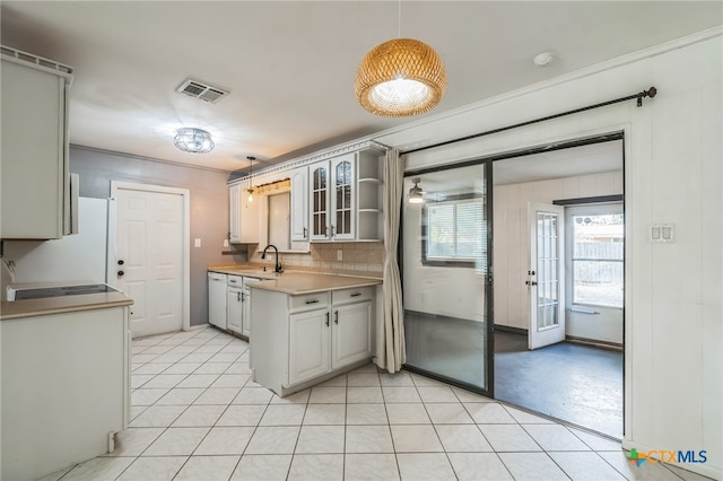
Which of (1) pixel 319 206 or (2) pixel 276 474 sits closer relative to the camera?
(2) pixel 276 474

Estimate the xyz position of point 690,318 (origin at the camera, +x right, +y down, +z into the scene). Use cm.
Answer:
(192, 46, 181)

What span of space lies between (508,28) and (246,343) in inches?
164

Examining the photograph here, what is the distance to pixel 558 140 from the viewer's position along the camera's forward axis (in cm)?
230

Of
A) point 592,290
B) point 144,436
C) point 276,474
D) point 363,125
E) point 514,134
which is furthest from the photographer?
point 592,290

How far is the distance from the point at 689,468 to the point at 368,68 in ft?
9.17

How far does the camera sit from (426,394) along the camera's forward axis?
272cm

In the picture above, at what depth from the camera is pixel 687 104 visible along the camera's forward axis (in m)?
1.82

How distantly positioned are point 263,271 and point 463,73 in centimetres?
351

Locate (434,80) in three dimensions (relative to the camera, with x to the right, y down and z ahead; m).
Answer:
(0.29, -0.63, 1.22)

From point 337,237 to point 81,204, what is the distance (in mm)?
2603

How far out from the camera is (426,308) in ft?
10.5

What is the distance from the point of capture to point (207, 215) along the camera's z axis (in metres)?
4.97

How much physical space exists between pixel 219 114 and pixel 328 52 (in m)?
1.48

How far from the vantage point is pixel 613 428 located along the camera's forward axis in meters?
2.22

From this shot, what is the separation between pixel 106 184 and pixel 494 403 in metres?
5.14

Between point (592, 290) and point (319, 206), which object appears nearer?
point (319, 206)

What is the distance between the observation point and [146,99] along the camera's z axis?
264 cm

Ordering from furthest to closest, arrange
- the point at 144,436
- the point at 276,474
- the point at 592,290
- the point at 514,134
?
the point at 592,290
the point at 514,134
the point at 144,436
the point at 276,474

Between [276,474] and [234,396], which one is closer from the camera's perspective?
[276,474]

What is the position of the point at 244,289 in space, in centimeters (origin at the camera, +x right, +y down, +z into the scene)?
(-154, 65, 411)

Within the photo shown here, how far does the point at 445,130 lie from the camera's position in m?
2.95

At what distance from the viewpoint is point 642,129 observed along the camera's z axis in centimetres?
196
